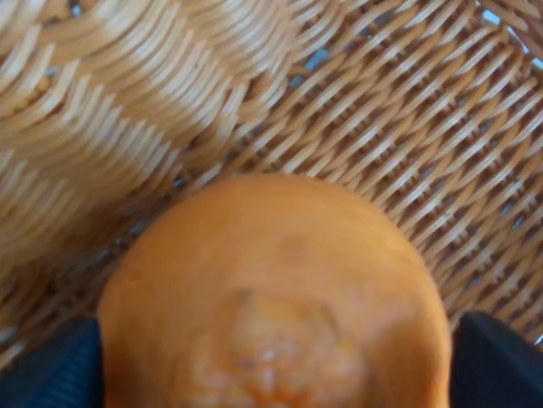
Now determine: point (470, 378) or point (398, 164), which is farther from the camera? point (398, 164)
Which lies at a shorter distance from the camera: point (277, 67) or point (139, 78)? point (139, 78)
Range to point (256, 34)? I need it in inches. approx. 6.4 in
Please tell me the depth of point (184, 64) as seen from the camera. I need it in inches. approx. 5.9 in
Give me the range from the camera to point (21, 85). I need it in inches. approx. 4.5 in
For the log: distance between point (139, 78) and point (184, 64)? I need it in inches. approx. 0.5 in
